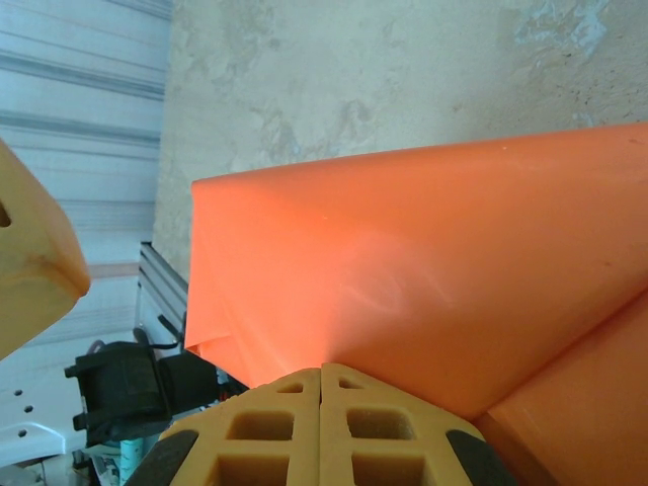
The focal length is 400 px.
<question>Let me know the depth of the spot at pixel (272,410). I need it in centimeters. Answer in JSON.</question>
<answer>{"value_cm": 7.2}</answer>
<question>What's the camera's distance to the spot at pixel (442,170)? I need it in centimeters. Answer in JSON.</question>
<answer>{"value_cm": 6.9}</answer>
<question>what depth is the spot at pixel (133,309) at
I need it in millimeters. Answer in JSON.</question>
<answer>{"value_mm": 717}</answer>
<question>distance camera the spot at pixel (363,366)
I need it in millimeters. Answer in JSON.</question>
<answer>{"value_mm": 84}</answer>
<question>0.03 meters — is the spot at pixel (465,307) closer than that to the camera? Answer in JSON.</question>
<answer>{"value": false}</answer>
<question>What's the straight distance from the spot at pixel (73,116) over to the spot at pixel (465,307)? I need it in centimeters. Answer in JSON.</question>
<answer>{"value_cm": 64.6}</answer>
